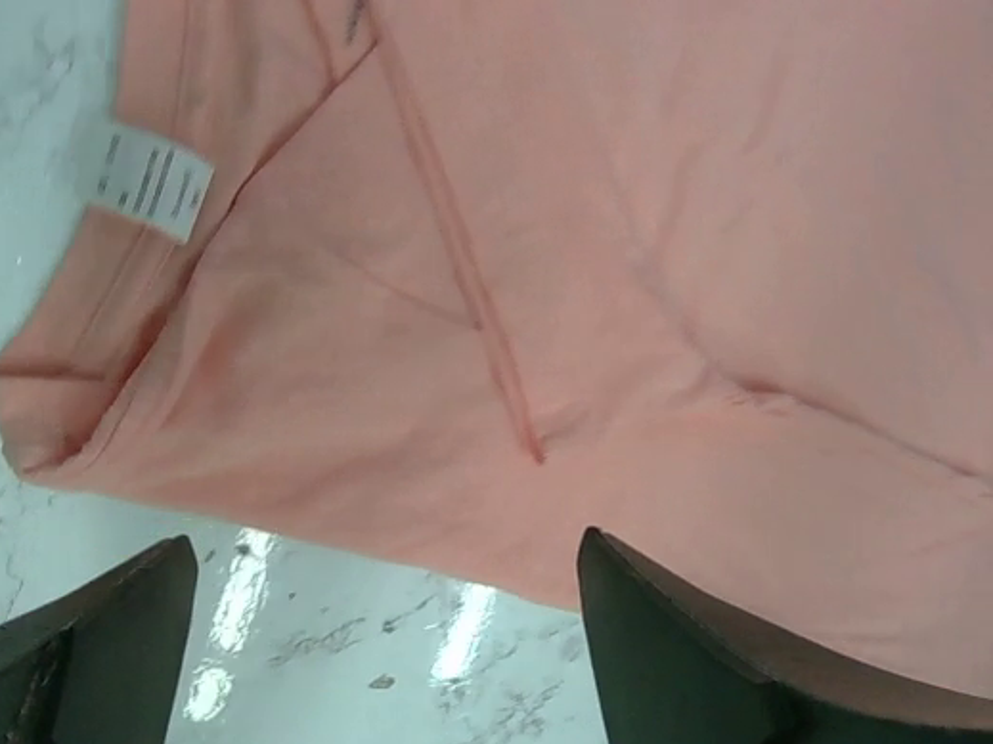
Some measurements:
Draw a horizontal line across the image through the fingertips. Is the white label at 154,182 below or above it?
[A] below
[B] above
[B] above
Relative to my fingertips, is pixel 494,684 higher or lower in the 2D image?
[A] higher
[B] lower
[B] lower
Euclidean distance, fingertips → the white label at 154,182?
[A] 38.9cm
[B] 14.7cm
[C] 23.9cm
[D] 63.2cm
[B] 14.7cm
